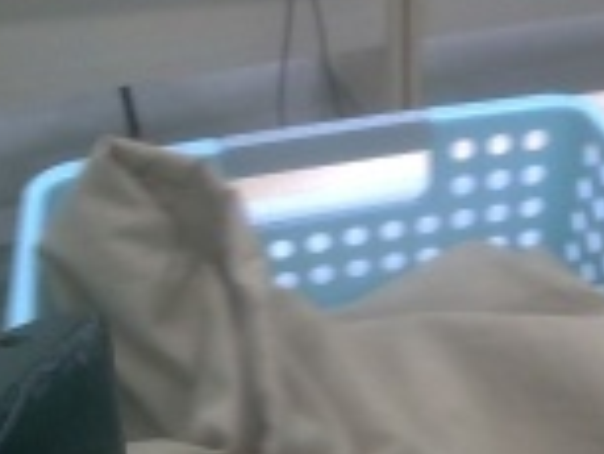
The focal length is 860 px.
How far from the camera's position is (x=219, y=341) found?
246 mm

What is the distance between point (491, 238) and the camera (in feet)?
1.166

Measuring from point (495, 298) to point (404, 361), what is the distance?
0.044 meters

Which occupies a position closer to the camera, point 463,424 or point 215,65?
point 463,424

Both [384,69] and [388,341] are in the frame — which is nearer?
[388,341]

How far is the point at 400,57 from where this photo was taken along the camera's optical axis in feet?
5.334

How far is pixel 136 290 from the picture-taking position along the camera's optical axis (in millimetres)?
252

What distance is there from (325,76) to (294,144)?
1338 mm

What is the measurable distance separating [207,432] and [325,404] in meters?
0.049

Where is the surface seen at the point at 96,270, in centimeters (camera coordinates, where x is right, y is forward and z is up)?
(-5.7, 25.2, -1.3)

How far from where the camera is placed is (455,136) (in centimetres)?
33.1

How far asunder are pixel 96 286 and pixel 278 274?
0.344 feet

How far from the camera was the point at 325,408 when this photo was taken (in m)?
0.261

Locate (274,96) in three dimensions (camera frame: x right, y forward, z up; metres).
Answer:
(-0.051, 1.869, 0.274)

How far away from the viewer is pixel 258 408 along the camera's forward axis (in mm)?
226

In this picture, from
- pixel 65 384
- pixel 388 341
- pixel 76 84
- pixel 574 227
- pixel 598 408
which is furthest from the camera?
pixel 76 84

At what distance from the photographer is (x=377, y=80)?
165.4 centimetres

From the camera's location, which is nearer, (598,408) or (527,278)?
(598,408)

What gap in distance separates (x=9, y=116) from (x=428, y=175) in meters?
1.792

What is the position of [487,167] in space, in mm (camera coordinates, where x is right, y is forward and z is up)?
(75, 338, 24)

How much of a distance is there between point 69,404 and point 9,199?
5.630ft

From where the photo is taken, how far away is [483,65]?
6.597 feet

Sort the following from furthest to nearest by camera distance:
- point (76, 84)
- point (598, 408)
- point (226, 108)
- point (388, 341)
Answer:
point (226, 108) → point (76, 84) → point (388, 341) → point (598, 408)
